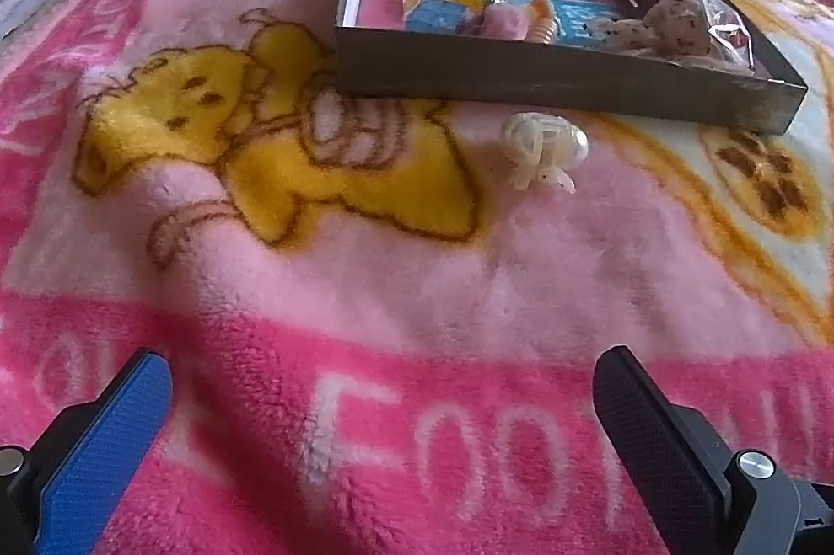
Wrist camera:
Is the width of the pearl hair clip shorter than 9 centimeters? Answer yes or no.
Answer:
yes
hey, quick one: which side does the shallow dark box at pixel x=557, y=89 need to scoot toward to be centred horizontally in the picture?
Answer:
left
